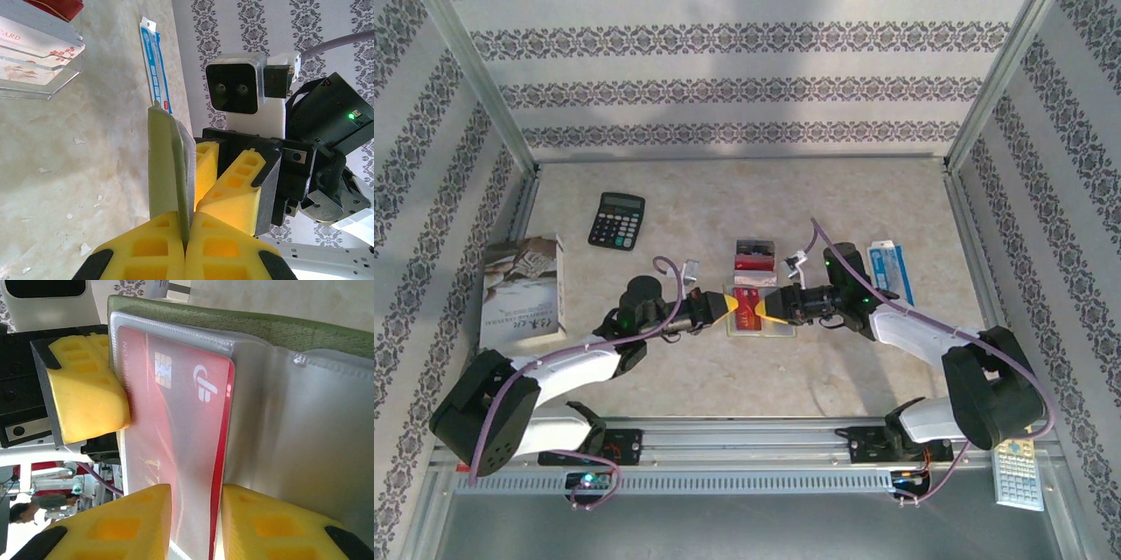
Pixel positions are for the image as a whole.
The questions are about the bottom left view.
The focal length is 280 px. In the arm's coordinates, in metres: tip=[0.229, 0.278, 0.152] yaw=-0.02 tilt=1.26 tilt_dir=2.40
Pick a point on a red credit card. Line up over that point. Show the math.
Red credit card: at (172, 434)
Where the gripper would land: (202, 497)
Gap right in the picture ≈ -0.002 m
Gap up in the picture ≈ 0.021 m
Picture right, in the arm's axes = (cos(yaw), sin(yaw)) = (cos(-0.02), sin(-0.02)) = (1.000, -0.020)
Picture up, in the arm's axes = (-sin(yaw), cos(yaw)) = (0.020, 1.000)
Move = gap right × picture right + gap up × picture up = -0.002 × (1.000, -0.020) + 0.021 × (0.020, 1.000) = (-0.002, 0.021) m
Goal = tip + move = (0.229, 0.278) + (-0.002, 0.021) = (0.227, 0.299) m
Length of the move = √((-0.002)² + 0.021²) = 0.021 m
Already lined up (within 0.02 m)? 0.021 ≥ 0.02, so no
